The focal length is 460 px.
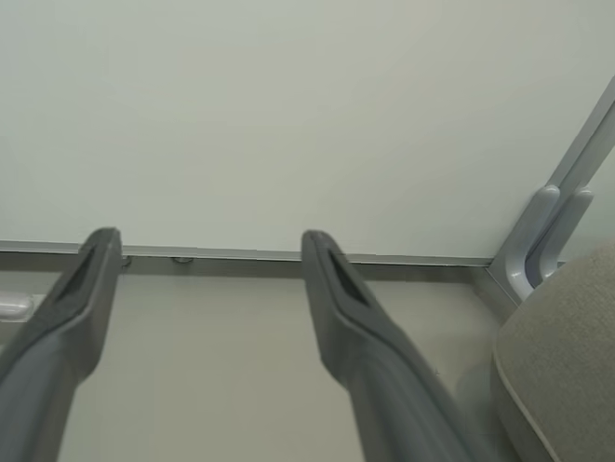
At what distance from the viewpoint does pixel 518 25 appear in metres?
0.625

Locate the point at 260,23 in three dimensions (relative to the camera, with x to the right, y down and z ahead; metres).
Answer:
(-0.051, -0.240, 0.516)

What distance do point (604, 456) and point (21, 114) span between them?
2.351ft

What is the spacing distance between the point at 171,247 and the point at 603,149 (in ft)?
2.255

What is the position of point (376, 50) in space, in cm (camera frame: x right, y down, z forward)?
(8.4, -22.3, 58.3)

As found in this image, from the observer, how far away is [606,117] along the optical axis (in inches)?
30.44

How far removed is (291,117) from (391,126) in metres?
0.144

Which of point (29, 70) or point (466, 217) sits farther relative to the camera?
point (466, 217)

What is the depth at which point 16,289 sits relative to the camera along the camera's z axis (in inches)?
24.54

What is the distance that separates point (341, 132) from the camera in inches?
25.29

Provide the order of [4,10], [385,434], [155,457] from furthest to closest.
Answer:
1. [155,457]
2. [4,10]
3. [385,434]

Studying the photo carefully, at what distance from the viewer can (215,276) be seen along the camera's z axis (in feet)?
2.546

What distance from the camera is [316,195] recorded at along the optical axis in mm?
699

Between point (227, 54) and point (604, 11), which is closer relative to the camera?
point (227, 54)

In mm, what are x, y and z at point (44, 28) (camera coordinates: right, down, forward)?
(-283, -224, 437)

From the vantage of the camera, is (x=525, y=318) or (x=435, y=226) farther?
(x=435, y=226)

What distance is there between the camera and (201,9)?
484 millimetres

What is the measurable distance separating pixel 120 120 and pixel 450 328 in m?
0.637

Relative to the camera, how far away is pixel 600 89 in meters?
0.729

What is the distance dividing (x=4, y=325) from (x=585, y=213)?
3.174 ft

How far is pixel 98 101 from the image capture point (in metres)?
0.507

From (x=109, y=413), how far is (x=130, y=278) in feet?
0.770

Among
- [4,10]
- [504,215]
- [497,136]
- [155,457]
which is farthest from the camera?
[504,215]
